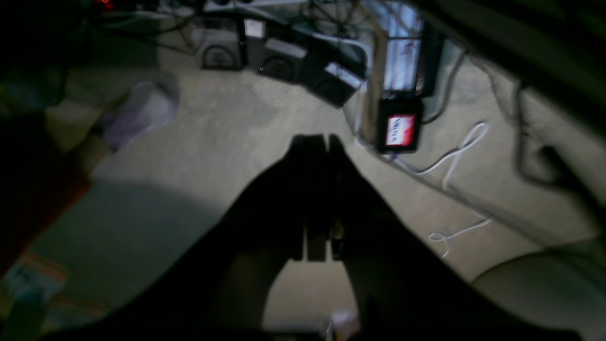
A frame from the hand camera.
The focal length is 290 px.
The depth at the red-and-white name tag at (x=400, y=130) is 67 centimetres.
Between the red-and-white name tag at (x=400, y=130) and point (x=123, y=137), the distance is 64 centimetres.
Seen from the camera, point (x=134, y=217) lies further off than point (x=488, y=117) by about 27 centimetres.
The nearer to the camera, of point (x=207, y=149) and point (x=203, y=30), is point (x=203, y=30).
In this image, the depth of point (x=279, y=115) is roughly 73 centimetres.
Point (x=123, y=137) has a depth from the camera of 68 centimetres.
